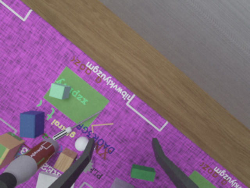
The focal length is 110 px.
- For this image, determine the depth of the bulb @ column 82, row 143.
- 9.2 in
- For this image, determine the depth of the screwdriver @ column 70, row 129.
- 9.8 in
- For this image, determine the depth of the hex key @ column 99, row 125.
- 10.0 in
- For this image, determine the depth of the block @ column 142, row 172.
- 9.9 in
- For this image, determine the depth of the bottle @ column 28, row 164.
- 7.4 in
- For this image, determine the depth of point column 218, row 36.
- 15.4 in
